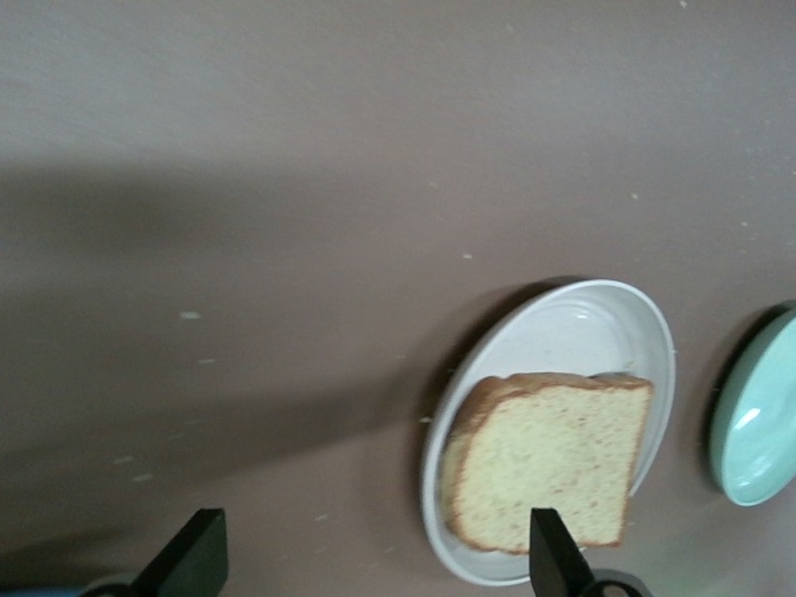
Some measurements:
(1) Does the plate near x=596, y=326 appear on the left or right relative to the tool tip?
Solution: right
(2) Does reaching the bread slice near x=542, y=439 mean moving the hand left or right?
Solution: right
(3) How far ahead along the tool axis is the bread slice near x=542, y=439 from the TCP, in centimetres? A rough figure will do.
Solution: 14 cm
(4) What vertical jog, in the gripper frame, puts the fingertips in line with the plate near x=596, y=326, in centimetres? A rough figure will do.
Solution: up by 5 cm
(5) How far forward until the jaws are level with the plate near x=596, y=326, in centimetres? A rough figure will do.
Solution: 16 cm
